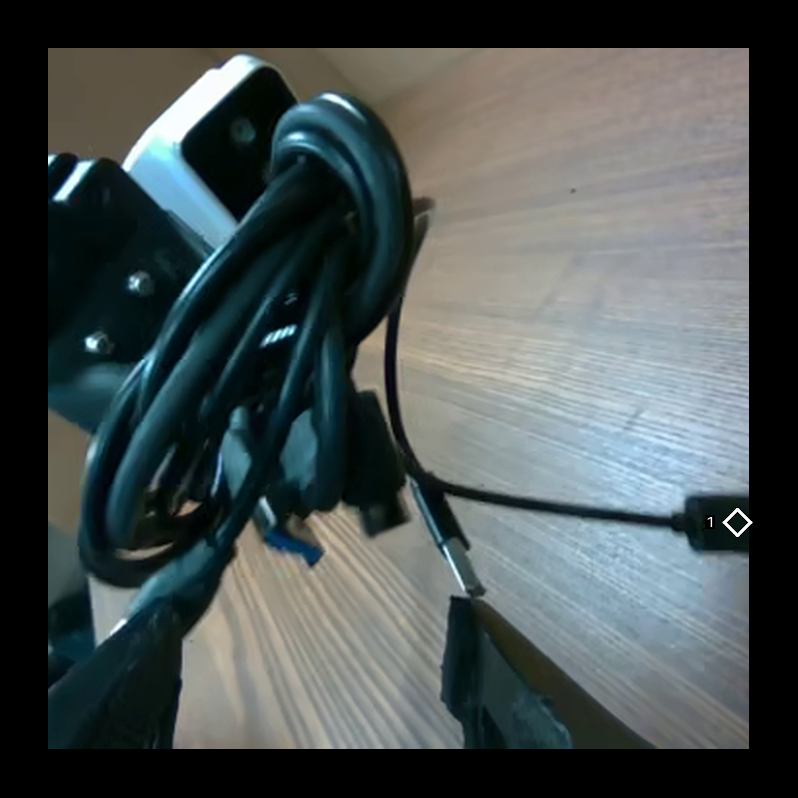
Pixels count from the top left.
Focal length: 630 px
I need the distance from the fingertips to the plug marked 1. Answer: The gap between the jaw tips and the plug marked 1 is about 21.0cm.
